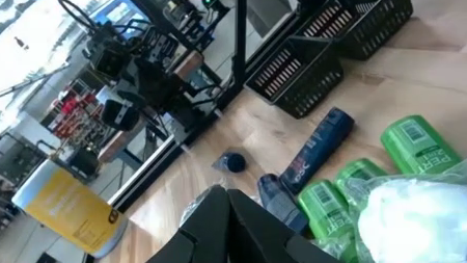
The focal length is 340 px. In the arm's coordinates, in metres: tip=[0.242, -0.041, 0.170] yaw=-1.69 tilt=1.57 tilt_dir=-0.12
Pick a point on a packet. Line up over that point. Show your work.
Packet: at (440, 222)
Going straight down, the gripper lands: below the image
Gap right in the image ≈ 0.055 m
Gap up in the image ≈ 0.059 m
Image right, in the arm's axes = (cos(yaw), sin(yaw)) = (cos(-1.69), sin(-1.69)) = (-0.119, -0.993)
Image up, in the arm's axes = (-sin(yaw), cos(yaw)) = (0.993, -0.119)
Move = gap right · image right + gap up · image up = 0.055 · (-0.119, -0.993) + 0.059 · (0.993, -0.119) = (0.052, -0.062) m
Goal = tip + move = (0.242, -0.041) + (0.052, -0.062) = (0.294, -0.103) m
Distance to move = √(0.052² + (-0.062)²) = 0.081 m
Lined up already (within 0.02 m)? 0.081 ≥ 0.02, so no
